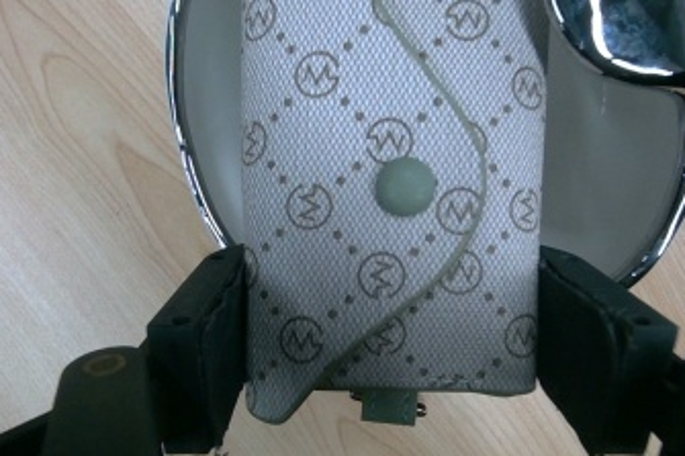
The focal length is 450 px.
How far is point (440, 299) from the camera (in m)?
0.08
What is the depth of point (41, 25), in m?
0.17
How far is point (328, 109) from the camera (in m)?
0.08
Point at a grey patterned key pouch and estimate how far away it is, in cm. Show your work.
Pixel: (391, 121)
Endpoints: (246, 211), (538, 211)
Apparent span = 538 - 246 = 292 px
True span ~ 5.4 cm
Depth = focal length * true span / apparent span = 450 * 5.4 / 292 = 8.3 cm
